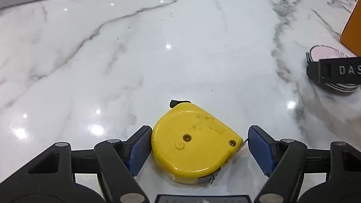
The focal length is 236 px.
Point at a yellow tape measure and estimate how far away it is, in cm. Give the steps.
Location: (193, 143)
Edges: (156, 121), (221, 168)
Size in the image = sqrt((221 - 156)**2 + (168 - 121)**2) = 80 px
Actual size ~ 4.7 cm
Depth = focal length * actual size / size in the image = 236 * 4.7 / 80 = 13.9 cm
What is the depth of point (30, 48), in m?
0.22
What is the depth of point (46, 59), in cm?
21.3
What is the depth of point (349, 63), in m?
0.14
